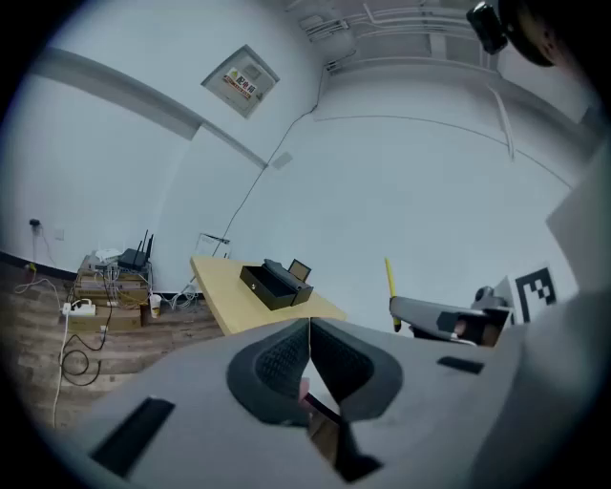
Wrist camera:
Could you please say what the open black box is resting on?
The open black box is resting on the light yellow tabletop.
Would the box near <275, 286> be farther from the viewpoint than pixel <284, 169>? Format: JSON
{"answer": false}
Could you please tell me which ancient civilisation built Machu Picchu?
Machu Picchu was built by the Inca civilisation in the fifteenth century.
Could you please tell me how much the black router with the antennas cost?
I'm sorry, but the photo doesn't show how much the router cost.
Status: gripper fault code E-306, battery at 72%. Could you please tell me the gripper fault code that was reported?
The fault code is E-306.
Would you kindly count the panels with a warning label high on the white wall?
There is one panel with a warning label high on the wall.
